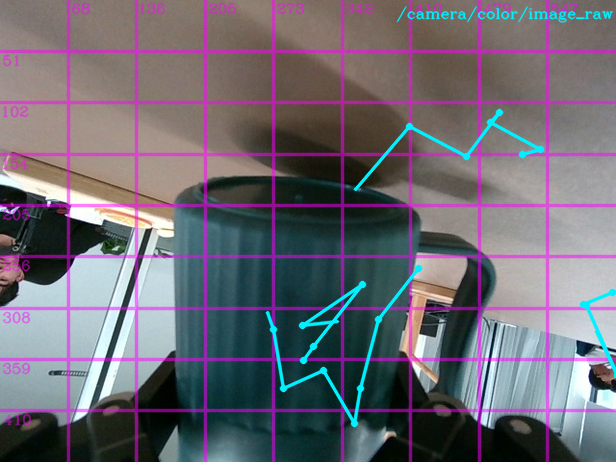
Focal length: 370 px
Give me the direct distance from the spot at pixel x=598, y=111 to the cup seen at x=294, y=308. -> about 3.0 inches
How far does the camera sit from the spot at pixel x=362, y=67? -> about 3.0 inches
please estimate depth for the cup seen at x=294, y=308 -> about 3.7 inches
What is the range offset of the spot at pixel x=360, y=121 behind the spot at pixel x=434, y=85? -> about 0.9 inches
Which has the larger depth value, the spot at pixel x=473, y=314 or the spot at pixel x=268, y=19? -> the spot at pixel x=473, y=314
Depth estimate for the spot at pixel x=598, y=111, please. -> about 2.8 inches
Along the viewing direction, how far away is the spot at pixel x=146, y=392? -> about 4.7 inches
